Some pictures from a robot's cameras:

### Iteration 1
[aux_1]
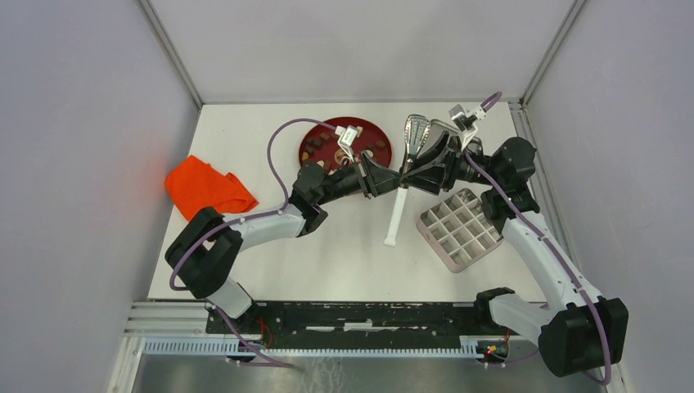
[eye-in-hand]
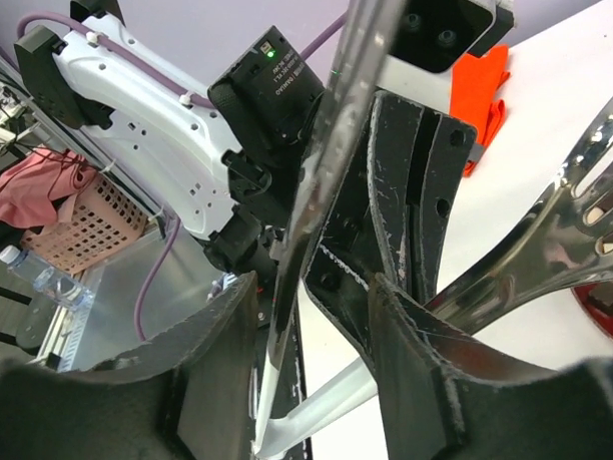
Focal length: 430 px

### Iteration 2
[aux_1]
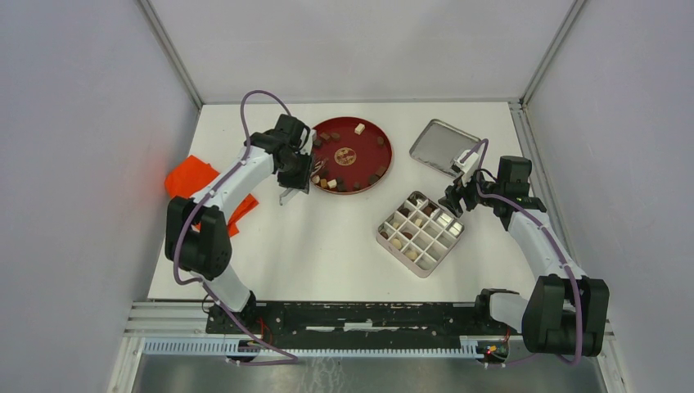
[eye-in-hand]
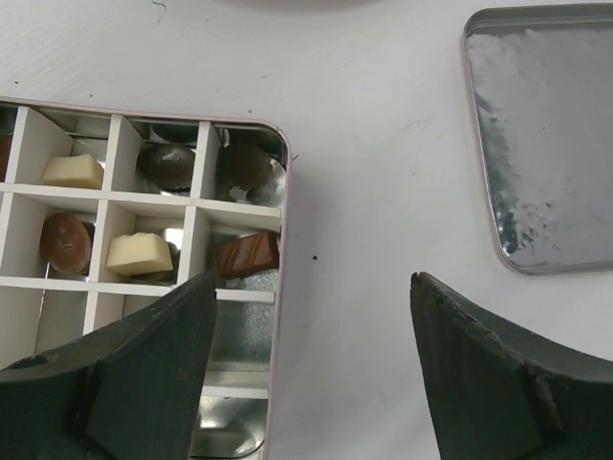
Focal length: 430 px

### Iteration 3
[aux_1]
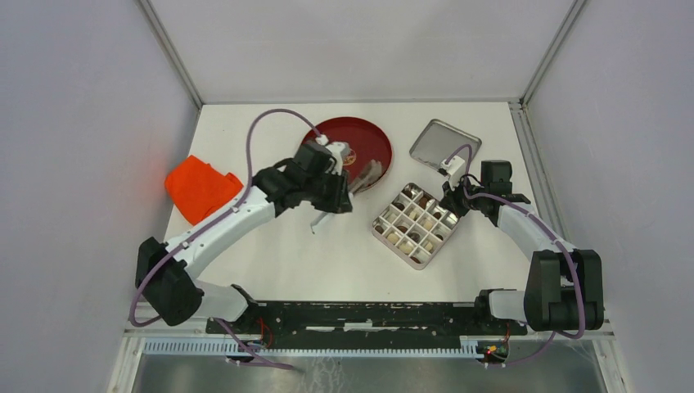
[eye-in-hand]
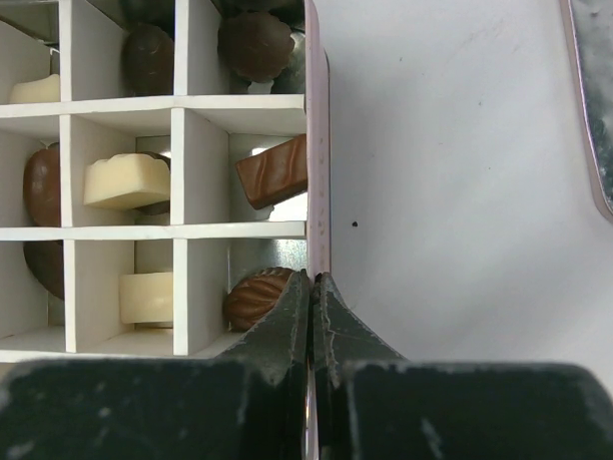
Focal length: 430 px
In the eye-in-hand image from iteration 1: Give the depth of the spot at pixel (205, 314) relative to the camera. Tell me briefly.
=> 105 mm.
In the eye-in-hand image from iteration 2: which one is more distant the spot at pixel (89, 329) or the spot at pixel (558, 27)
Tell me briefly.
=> My answer is the spot at pixel (558, 27).
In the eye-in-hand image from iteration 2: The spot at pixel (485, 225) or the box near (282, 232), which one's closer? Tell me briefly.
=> The box near (282, 232), by the look of it.
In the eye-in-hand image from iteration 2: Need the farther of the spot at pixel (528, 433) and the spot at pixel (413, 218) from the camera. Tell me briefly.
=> The spot at pixel (413, 218) is the farther one.
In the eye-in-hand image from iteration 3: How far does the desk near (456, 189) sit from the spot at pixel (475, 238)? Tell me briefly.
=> Approximately 25 mm.
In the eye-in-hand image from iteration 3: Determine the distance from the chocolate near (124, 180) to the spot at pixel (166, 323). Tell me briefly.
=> Approximately 61 mm.
